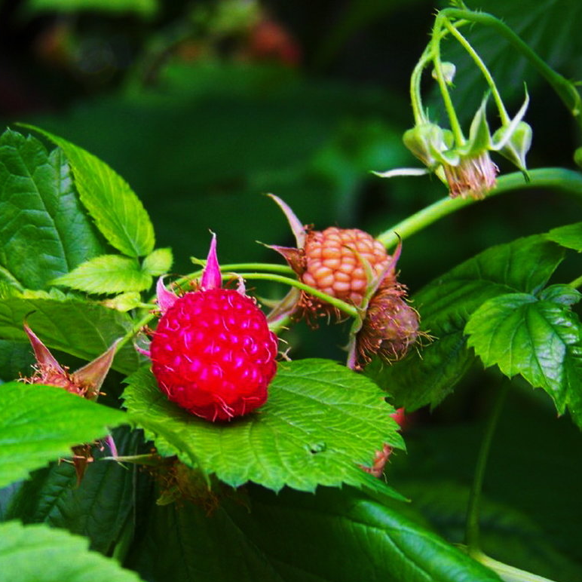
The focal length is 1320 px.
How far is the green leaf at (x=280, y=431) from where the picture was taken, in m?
I'd say 0.197m.
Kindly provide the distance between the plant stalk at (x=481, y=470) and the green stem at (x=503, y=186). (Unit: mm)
Roughly 49mm in a straight line.
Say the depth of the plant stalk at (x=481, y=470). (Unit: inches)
It's about 9.0in away.
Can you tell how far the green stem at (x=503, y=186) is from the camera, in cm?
The green stem at (x=503, y=186) sits about 22.2cm away.
